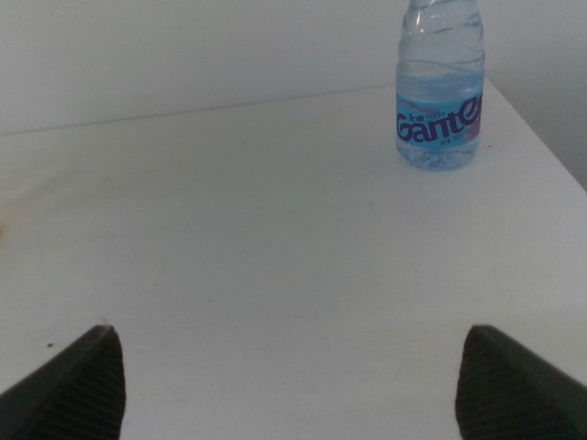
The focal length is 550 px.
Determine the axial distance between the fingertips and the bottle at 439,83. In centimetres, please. 32.5
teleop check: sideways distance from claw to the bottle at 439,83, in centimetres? right: 12.6
